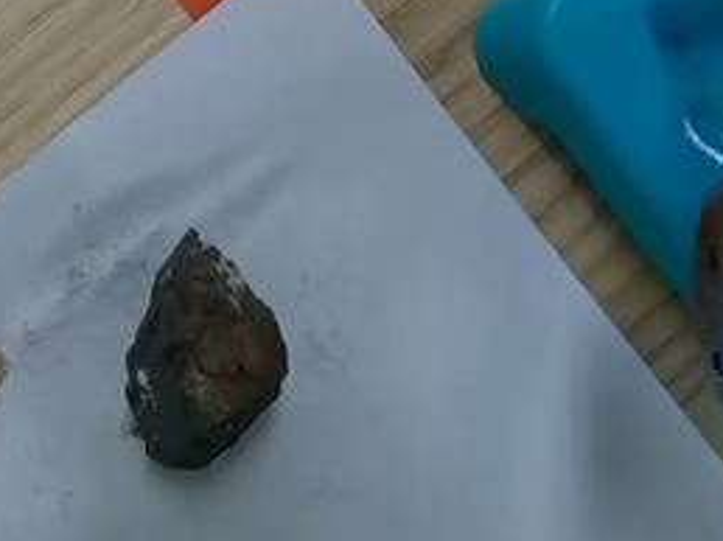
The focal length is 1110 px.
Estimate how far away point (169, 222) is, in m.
0.15
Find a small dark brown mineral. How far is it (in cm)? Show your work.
Pixel: (211, 357)
Endpoints: (143, 316), (254, 419)
Size in pixels = √((254 − 143)² + (419 − 316)²) = 151 px
Actual size ≈ 1.9 cm
Depth = focal length × actual size ÷ size in pixels = 1110 × 1.9 ÷ 151 = 14.0 cm
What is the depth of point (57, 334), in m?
0.15
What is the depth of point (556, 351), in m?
0.16
